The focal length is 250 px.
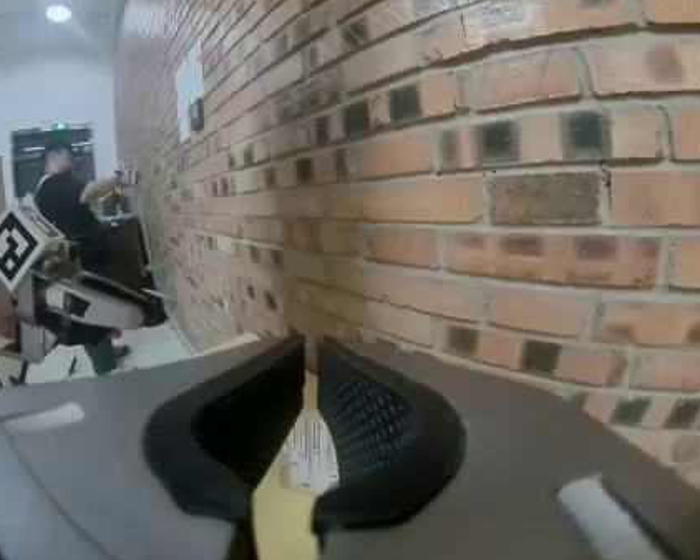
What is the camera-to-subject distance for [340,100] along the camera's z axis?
30.1 cm

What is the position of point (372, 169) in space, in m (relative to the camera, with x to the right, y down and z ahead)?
(0.034, -0.149, 0.321)

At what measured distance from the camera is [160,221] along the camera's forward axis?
1.31 meters

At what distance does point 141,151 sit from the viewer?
133.4 centimetres

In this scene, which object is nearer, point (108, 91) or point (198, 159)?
point (198, 159)

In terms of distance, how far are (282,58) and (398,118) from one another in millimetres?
273

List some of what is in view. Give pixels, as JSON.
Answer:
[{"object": "card", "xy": [307, 448]}]

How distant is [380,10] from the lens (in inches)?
8.19

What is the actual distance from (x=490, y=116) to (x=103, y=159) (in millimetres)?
6401

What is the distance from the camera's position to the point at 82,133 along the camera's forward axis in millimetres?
2752

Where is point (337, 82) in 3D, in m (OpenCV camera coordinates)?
(-0.010, -0.285, 0.291)

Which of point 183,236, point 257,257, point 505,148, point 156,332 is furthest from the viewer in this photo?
point 156,332

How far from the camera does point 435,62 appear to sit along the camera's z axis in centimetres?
21.3

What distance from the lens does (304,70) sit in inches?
12.33

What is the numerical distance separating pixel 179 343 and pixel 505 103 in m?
2.44

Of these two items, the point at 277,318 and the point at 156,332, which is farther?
the point at 156,332

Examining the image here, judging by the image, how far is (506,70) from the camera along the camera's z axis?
180mm

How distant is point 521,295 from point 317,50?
445mm
